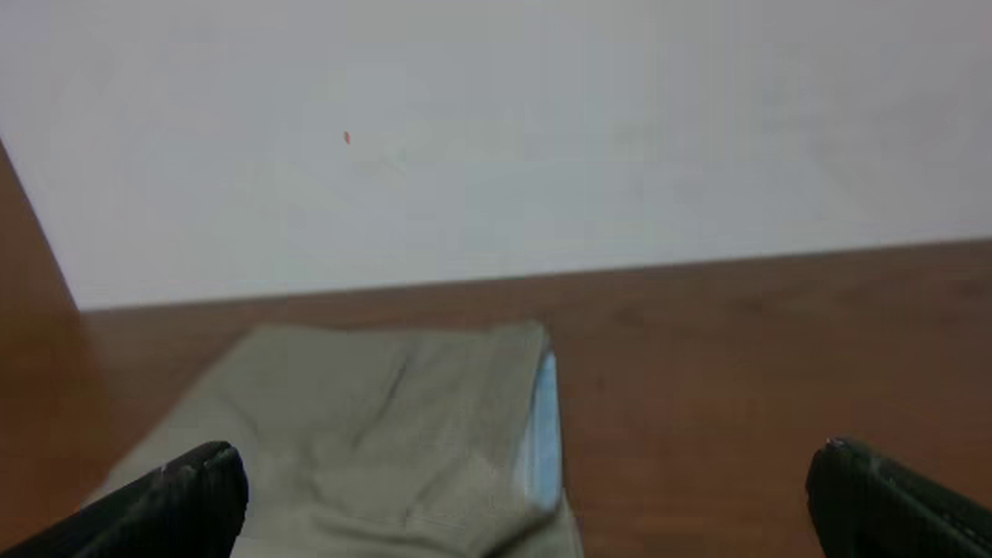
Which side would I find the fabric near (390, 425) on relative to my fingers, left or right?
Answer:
Left.
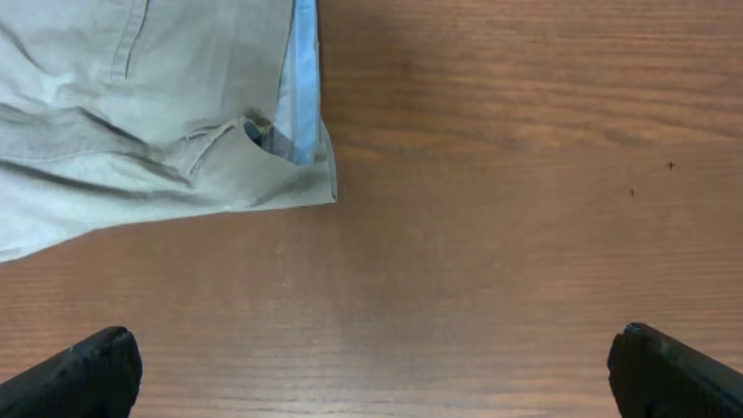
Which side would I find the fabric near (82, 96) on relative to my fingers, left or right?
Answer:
Left.
